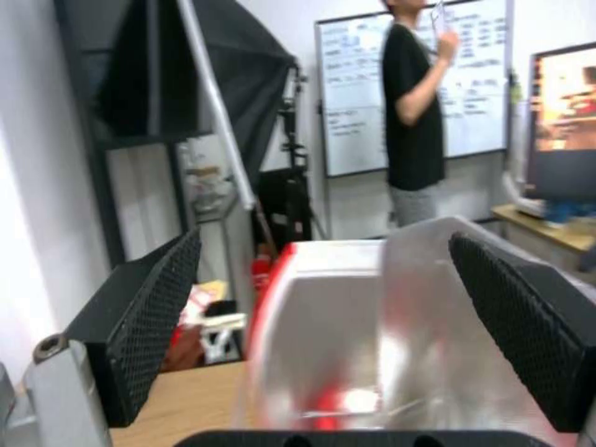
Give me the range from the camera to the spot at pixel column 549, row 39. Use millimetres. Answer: approximately 2387 millimetres
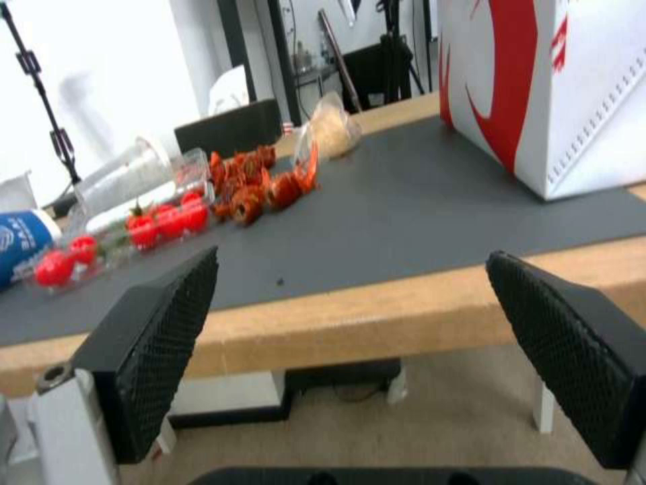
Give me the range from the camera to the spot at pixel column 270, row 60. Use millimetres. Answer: approximately 1309 millimetres
